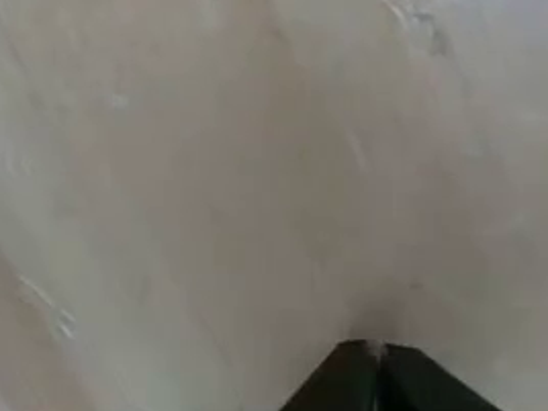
Query: Please report the distance between the lens and the spot at x=499, y=358. Give it in inches. A rough figure will do. Say it as you would aloud.
Result: Three inches.
Query: what depth is the spot at x=23, y=270 at
Give it in inches. A rough figure will do. Say it as you would aloud.
Result: Three inches.
Query: Estimate how far from the lens the spot at x=297, y=27 is. Give it in inches. A rough figure will do. Say it as you would aloud.
Result: Three inches.
Query: camera to the spot at x=360, y=371 distance pls
Give it in inches. A rough figure will do. Say it as you would aloud.
Result: Three inches.
Query: Depth of the spot at x=213, y=246 from the viewer (inches)? A rough figure will do. Say it as you would aloud.
Result: Three inches.
Query: please estimate depth for the spot at x=379, y=5
Give it in inches. A rough figure will do. Say it as you would aloud.
Result: Three inches.
